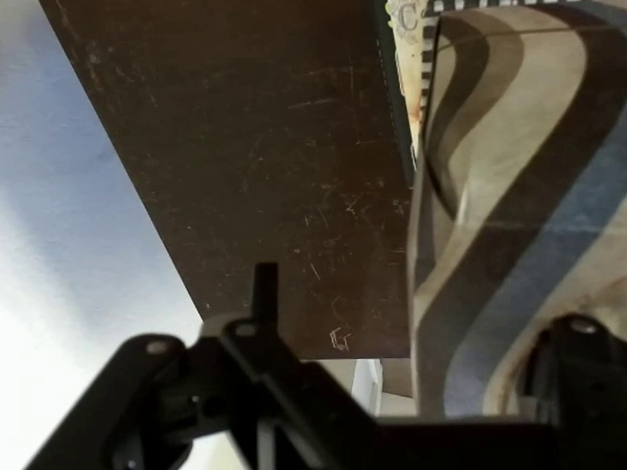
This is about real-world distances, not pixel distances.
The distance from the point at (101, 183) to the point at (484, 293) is 833 mm.
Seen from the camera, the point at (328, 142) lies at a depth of 476 mm.
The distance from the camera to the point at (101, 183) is 869 mm.
